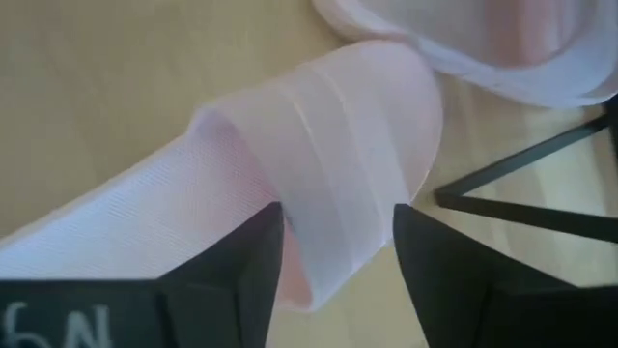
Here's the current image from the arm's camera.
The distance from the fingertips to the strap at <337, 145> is 4 cm.
